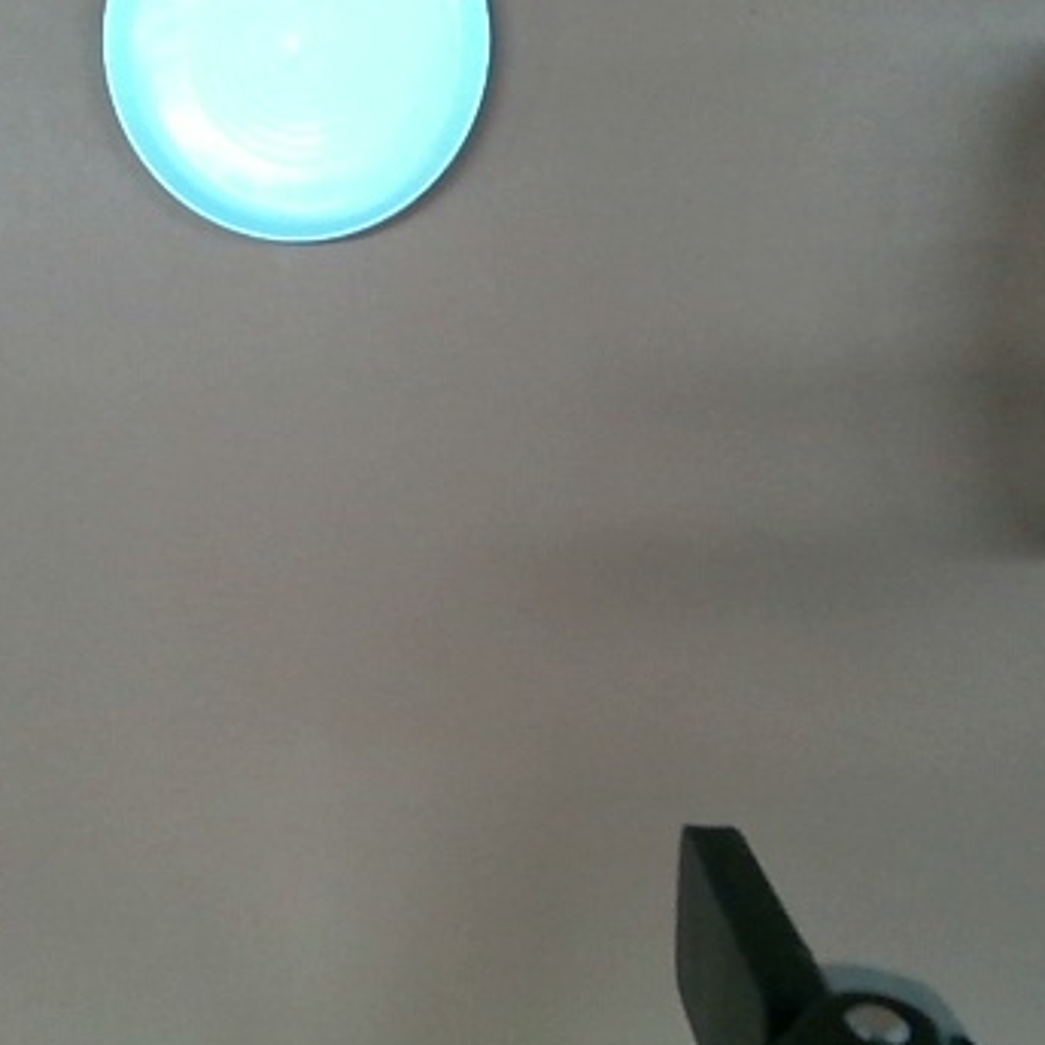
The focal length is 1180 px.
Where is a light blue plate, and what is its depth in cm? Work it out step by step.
Location: (296, 7)
Opposite edges: (104, 41), (490, 41)
Size in pixels = 490 - 104 = 386 px
Actual size ~ 18.4 cm
Distance from the camera = focal length * actual size / size in pixels = 1180 * 18.4 / 386 = 56.2 cm
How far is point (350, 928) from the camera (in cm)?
65.2
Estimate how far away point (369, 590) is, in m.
0.619
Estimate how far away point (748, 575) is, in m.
0.610
